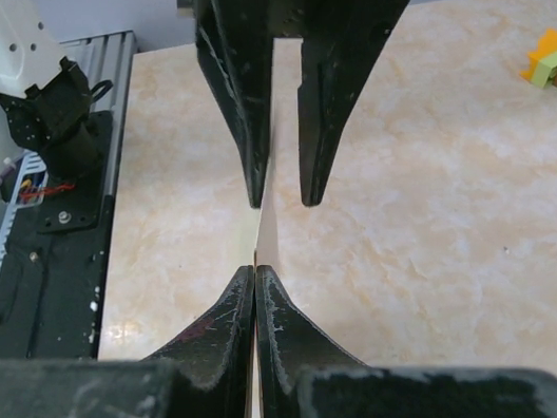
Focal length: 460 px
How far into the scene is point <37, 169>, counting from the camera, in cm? I'd say 57.5 centimeters.
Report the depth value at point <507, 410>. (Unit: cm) 3.3 centimeters.
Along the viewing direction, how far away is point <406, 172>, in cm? About 51.3 centimeters.
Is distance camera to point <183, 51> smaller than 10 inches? No.
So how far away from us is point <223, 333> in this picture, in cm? The depth is 9.0 centimeters.
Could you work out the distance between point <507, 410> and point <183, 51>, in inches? Roughly 29.3 inches in a straight line.
